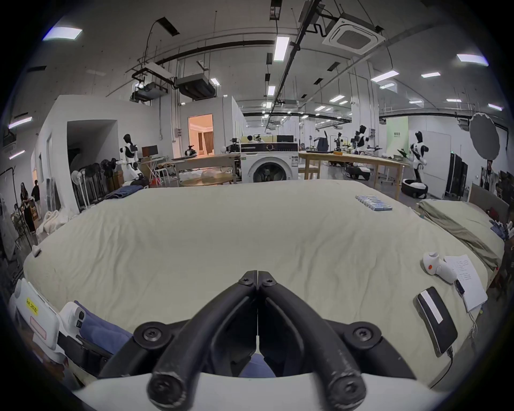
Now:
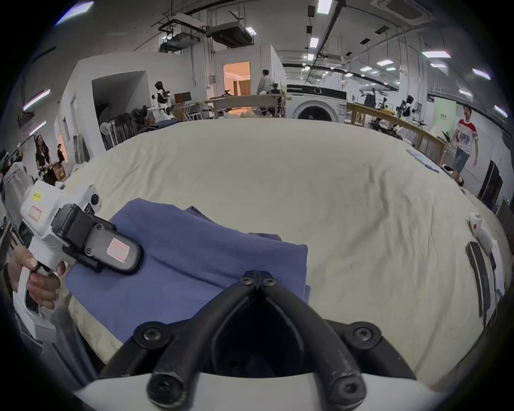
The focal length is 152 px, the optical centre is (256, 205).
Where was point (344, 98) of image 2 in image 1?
[295, 150]
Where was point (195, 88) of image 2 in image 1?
[161, 142]
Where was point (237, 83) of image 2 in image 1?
[202, 134]
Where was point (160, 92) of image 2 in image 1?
[128, 146]
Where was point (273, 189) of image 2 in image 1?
[205, 297]
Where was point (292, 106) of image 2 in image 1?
[247, 165]
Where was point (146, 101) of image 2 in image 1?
[116, 152]
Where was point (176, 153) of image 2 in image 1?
[133, 245]
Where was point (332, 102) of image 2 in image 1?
[284, 156]
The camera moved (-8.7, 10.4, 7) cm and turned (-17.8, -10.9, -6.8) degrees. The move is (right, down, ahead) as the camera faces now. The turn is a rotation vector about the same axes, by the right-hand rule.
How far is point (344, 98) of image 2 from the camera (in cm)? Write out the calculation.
Match in image 1: (295, 150)
Lens distortion: too large to triangulate
Estimated depth ≈ 103.4 cm
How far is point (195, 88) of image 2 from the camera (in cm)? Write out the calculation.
Match in image 1: (161, 142)
Lens distortion: too large to triangulate
Estimated depth ≈ 454.3 cm
